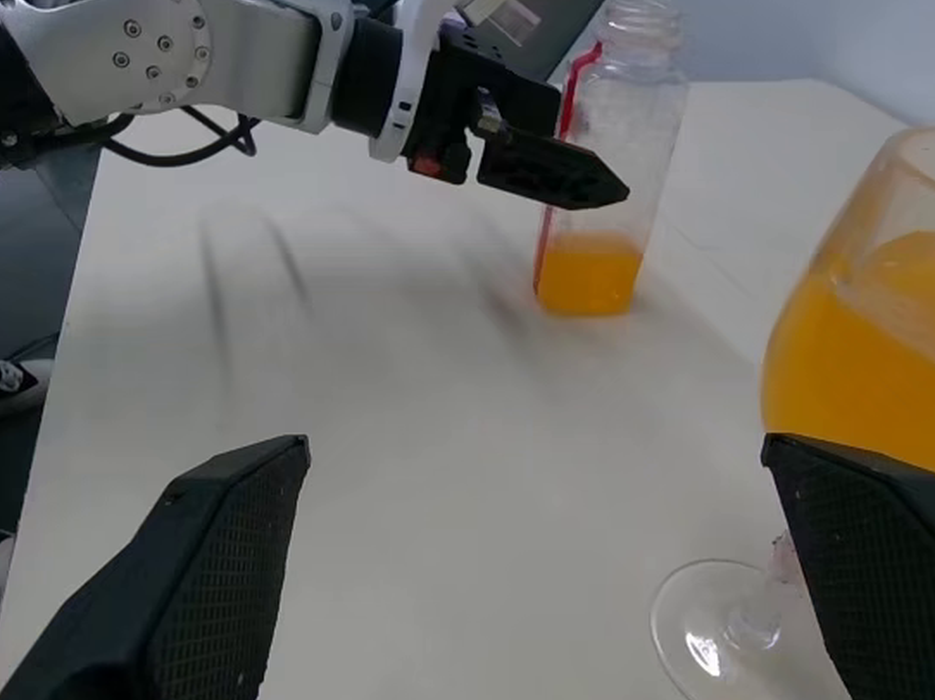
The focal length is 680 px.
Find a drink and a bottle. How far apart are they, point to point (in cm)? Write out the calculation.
Drink: pixel (587, 269), depth ≈ 36.5 cm
Bottle: pixel (625, 93), depth ≈ 30.5 cm
Gap in the image plane ≈ 6.9 cm
Depth gap = 36.5 − 30.5 = 6.0 cm
Total distance = √(gap in the image plane² + depth gap²) = √(6.9² + 6.0²) = 9.1 cm
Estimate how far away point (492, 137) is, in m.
0.288
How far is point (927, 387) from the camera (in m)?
0.139
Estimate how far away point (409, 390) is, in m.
0.323
